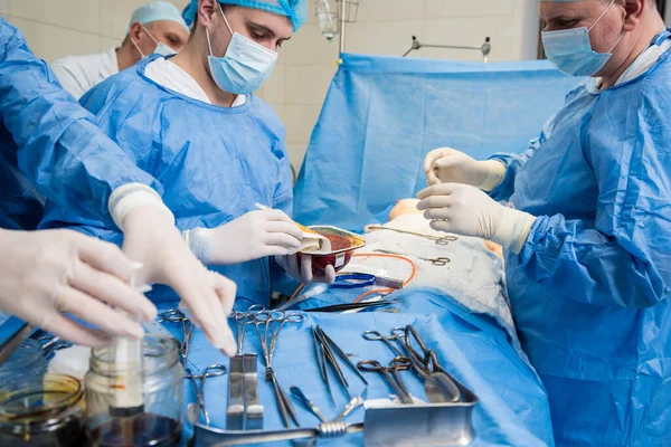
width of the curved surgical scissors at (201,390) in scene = 5.6 cm
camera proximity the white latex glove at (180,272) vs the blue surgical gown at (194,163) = the white latex glove
